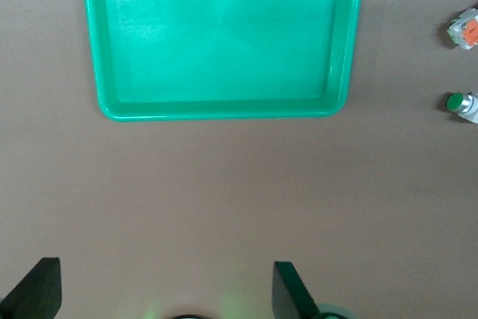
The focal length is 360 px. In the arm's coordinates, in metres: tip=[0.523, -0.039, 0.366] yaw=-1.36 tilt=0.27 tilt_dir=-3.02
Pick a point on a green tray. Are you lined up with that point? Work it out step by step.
Green tray: pixel (219, 110)
Going straight down, the gripper lands at: (188, 98)
Offset right in the image ≈ 0.044 m
Offset up in the image ≈ -0.015 m
Image right, in the arm's axes = (cos(yaw), sin(yaw)) = (cos(-1.36), sin(-1.36)) = (0.209, -0.978)
Image up, in the arm's axes = (-sin(yaw), cos(yaw)) = (0.978, 0.209)
Move = offset right × image right + offset up × image up = 0.044 × (0.209, -0.978) + (-0.015) × (0.978, 0.209) = (-0.005, -0.046) m
Goal = tip + move = (0.523, -0.039) + (-0.005, -0.046) = (0.518, -0.085) m
Distance to move = √((-0.005)² + (-0.046)²) = 0.046 m
Lined up (within 0.02 m)? 0.046 ≥ 0.02, so no
